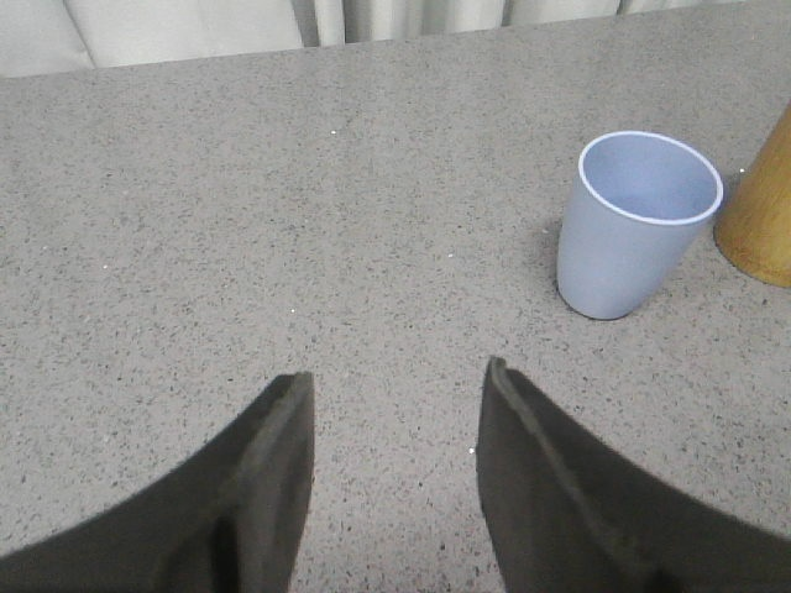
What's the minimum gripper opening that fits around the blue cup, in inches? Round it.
about 3 inches
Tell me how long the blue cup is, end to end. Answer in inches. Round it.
about 5 inches
